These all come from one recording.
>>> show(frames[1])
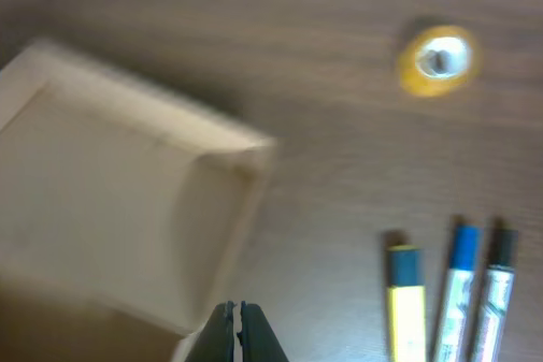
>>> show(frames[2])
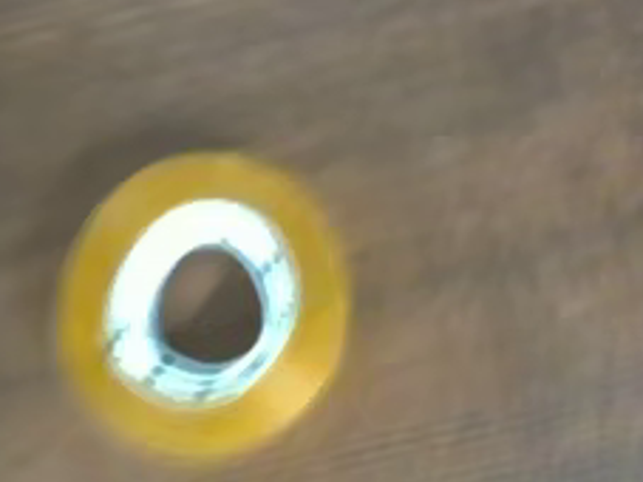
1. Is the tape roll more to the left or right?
left
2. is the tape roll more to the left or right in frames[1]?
right
